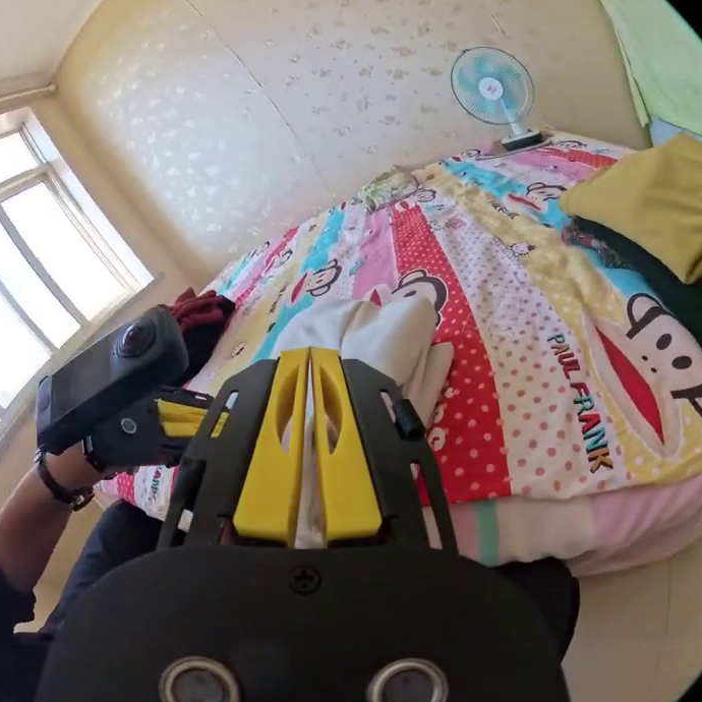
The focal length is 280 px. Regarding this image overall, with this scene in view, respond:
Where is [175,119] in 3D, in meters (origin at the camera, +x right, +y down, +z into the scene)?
(-0.953, -1.375, 1.128)

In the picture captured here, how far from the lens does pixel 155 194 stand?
4.789ft

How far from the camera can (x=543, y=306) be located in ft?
1.076

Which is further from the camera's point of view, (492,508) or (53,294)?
(53,294)

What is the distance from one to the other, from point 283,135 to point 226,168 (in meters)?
0.395

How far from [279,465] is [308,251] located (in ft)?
3.373

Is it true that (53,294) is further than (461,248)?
Yes

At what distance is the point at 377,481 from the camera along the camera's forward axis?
0.069 metres

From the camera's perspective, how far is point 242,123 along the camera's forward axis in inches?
46.00

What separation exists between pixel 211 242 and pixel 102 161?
1.114 metres

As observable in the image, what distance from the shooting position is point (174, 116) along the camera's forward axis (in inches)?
43.84

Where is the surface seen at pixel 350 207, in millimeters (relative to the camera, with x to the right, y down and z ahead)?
(14, -680, 1264)

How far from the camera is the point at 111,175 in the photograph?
4.360 feet

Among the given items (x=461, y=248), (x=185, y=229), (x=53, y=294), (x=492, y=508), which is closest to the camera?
(x=492, y=508)

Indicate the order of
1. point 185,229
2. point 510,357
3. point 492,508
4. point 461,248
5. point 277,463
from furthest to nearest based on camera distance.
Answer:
point 185,229
point 461,248
point 510,357
point 492,508
point 277,463

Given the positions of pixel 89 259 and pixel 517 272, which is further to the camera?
pixel 89 259

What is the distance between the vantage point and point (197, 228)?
1.614 meters

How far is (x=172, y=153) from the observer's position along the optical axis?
1.273 m

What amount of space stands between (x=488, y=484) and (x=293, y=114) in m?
1.632

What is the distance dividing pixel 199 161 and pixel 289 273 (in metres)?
1.167

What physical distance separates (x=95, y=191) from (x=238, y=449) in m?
2.304

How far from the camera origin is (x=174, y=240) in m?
1.684

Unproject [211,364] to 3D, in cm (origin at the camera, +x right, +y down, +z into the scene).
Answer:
(-35.7, 3.4, 67.1)
